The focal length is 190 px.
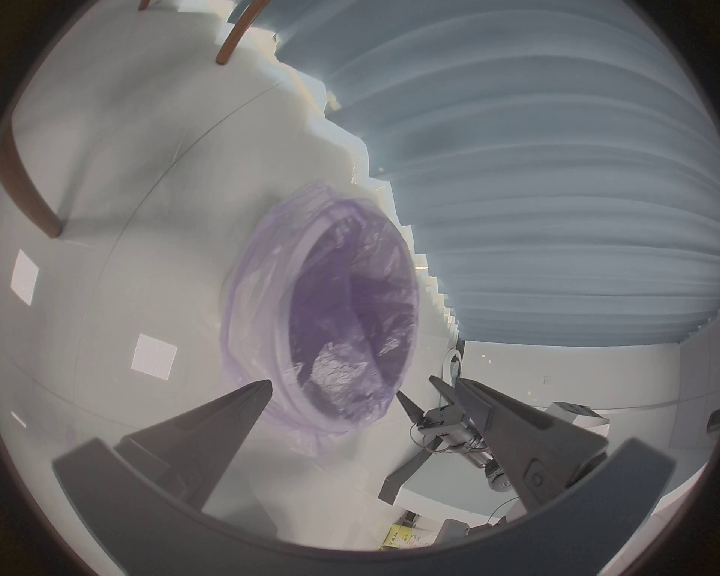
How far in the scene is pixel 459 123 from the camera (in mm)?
347

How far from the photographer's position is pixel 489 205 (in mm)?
507

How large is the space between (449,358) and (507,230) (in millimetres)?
1215

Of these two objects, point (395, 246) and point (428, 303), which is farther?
point (428, 303)

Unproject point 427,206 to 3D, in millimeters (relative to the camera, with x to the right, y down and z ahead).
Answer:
(230, -280, 609)

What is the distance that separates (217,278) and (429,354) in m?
1.15

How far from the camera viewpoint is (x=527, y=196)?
1.377ft

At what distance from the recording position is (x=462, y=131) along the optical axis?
349mm

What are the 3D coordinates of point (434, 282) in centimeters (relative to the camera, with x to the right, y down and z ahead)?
(44.3, -3.8, 111.0)

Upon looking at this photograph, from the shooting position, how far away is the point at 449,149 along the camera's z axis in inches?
15.31

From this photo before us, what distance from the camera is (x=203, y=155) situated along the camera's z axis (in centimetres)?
22.7

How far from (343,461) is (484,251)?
936 millimetres

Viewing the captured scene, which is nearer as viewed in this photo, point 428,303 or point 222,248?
point 222,248

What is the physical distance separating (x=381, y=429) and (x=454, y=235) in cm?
82.8

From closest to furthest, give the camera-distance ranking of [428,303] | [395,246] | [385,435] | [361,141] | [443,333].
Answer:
[395,246], [361,141], [385,435], [428,303], [443,333]

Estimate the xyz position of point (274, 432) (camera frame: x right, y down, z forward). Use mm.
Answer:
(-182, 305, 335)

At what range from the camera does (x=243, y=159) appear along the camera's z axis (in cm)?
28.9

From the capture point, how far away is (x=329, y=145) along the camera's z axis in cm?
47.4

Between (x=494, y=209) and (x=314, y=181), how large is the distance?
1.769ft

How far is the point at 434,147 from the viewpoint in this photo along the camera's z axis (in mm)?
402

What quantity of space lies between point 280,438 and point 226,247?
0.41m

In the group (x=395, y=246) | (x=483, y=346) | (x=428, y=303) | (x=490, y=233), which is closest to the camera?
(x=395, y=246)
